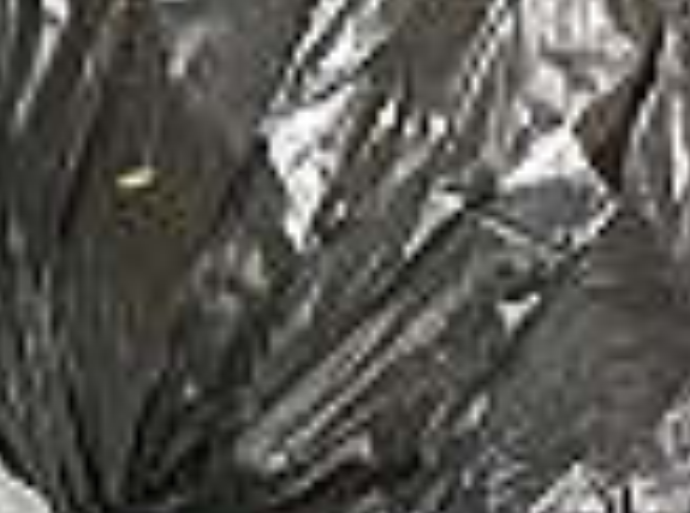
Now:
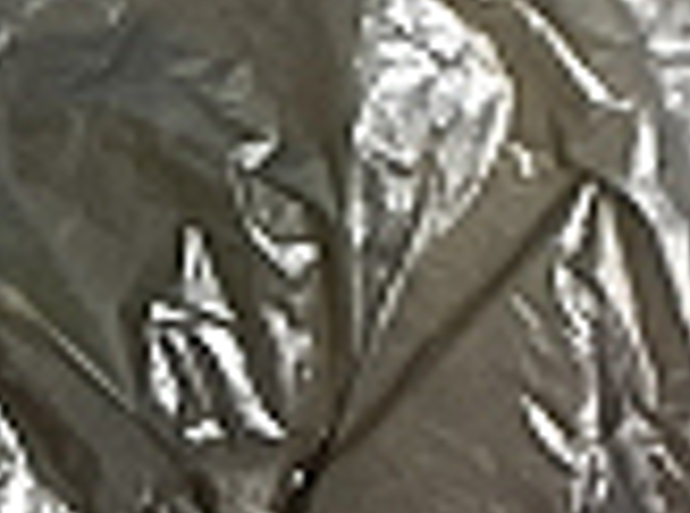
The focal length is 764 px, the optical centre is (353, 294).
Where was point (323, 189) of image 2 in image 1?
out of view
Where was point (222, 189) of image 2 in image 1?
out of view
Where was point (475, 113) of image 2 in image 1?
out of view
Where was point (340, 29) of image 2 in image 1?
out of view
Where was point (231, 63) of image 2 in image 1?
out of view
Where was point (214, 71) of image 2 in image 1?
out of view
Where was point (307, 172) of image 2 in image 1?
out of view
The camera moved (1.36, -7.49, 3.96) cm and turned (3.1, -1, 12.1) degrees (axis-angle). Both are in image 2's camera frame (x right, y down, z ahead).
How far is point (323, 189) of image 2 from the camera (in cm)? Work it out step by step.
Same point in image 1: out of view, so can't triangulate
Depth ≈ 12.3 cm
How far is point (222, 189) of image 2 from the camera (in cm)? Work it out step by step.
Same point in image 1: out of view, so can't triangulate
Depth ≈ 12.5 cm
